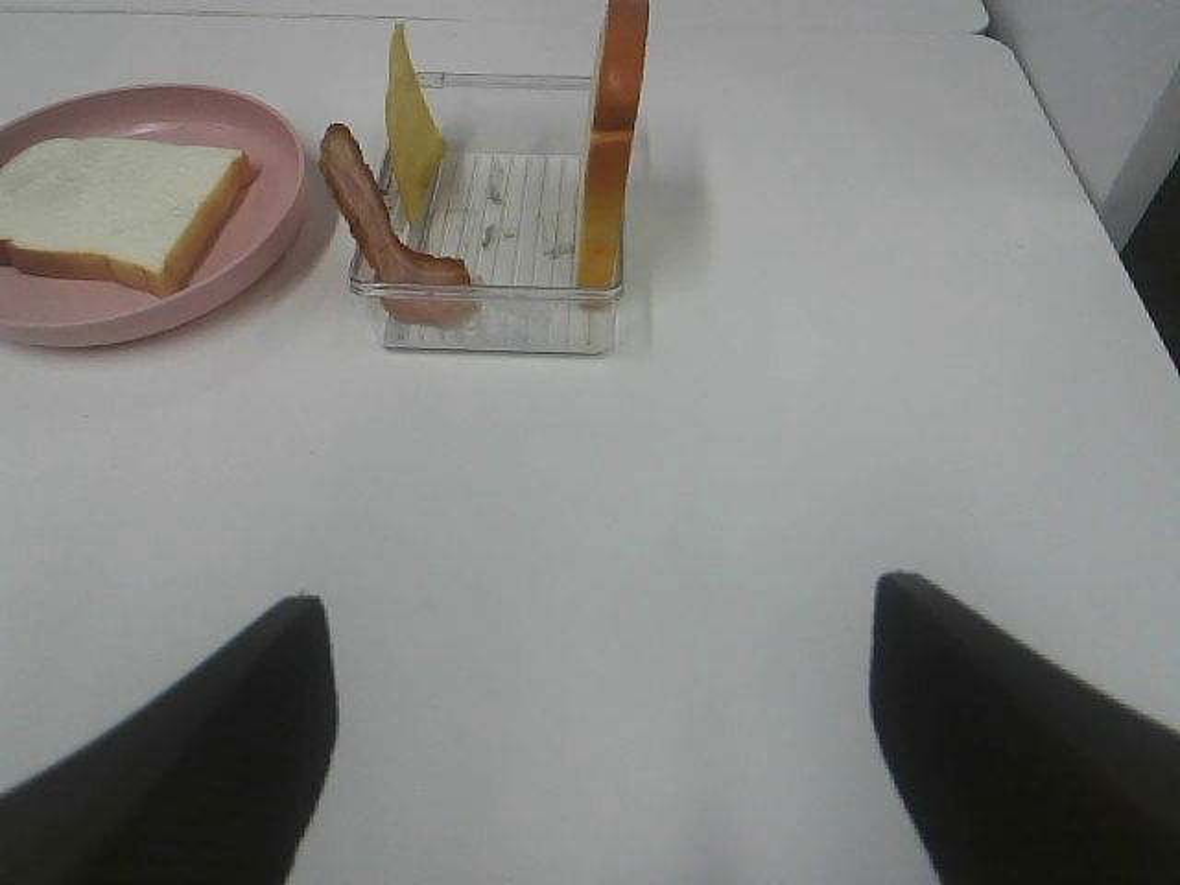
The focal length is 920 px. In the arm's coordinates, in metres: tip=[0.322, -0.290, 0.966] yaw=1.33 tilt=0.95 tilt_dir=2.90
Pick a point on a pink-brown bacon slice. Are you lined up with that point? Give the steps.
Pink-brown bacon slice: pixel (345, 170)
Going straight down, the gripper lands: below the image
Offset right in the image ~ -0.109 m
Offset up in the image ~ 0.297 m
Image right, in the arm's axes = (cos(yaw), sin(yaw)) = (cos(1.33), sin(1.33)) = (0.238, 0.971)
Image up, in the arm's axes = (-sin(yaw), cos(yaw)) = (-0.971, 0.238)
Move = offset right * image right + offset up * image up = -0.109 * (0.238, 0.971) + 0.297 * (-0.971, 0.238) = (-0.314, -0.035) m
New position = tip + move = (0.322, -0.290) + (-0.314, -0.035) = (0.008, -0.325) m
Distance to move = sqrt((-0.314)**2 + (-0.035)**2) = 0.316 m
Lined up (within 0.02 m)? 0.316 >= 0.02, so no
